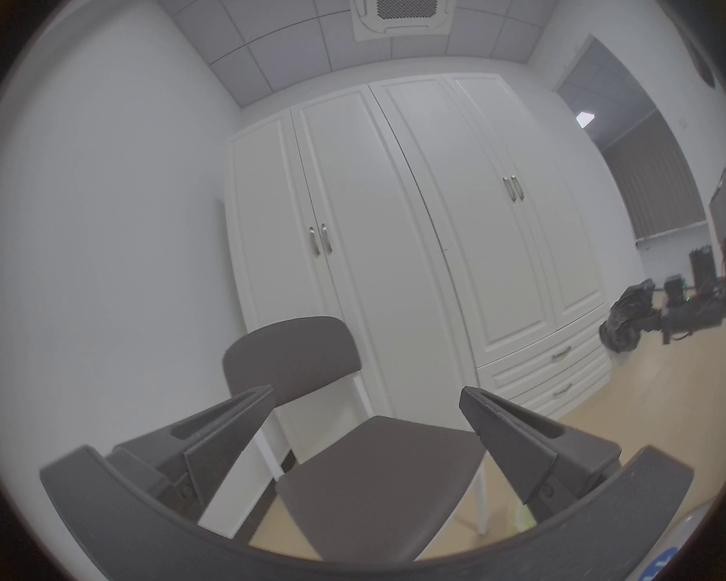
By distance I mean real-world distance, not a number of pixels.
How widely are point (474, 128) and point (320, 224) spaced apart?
31.31 inches

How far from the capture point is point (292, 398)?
18.73 inches

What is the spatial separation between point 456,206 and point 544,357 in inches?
27.16

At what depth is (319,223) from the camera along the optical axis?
72.7 centimetres

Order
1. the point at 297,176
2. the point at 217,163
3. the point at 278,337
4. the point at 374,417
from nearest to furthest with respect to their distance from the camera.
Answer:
the point at 278,337
the point at 374,417
the point at 297,176
the point at 217,163

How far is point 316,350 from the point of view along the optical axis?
1.832 ft

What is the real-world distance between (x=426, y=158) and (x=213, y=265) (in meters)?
1.11

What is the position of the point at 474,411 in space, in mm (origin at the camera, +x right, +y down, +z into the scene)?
(50, 55, 77)

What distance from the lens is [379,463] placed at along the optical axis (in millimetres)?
369

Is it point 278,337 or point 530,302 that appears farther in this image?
point 530,302

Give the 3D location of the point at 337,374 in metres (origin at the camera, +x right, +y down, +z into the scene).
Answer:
(-0.073, 0.243, 0.569)

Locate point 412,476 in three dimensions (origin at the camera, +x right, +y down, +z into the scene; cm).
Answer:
(9.6, 35.9, 30.4)

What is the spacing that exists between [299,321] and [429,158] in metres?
0.76

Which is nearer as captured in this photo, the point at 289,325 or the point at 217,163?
the point at 289,325

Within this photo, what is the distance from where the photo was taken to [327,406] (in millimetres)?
701

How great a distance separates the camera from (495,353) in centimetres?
65.0

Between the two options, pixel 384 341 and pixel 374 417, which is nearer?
pixel 374 417

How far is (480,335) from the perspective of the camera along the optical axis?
66.0cm

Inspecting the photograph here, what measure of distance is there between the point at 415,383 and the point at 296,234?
2.287ft

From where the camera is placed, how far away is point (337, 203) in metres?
0.72

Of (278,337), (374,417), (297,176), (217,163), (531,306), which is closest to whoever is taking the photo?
(278,337)

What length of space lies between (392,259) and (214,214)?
1.05 meters

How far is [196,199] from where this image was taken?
33.50 inches
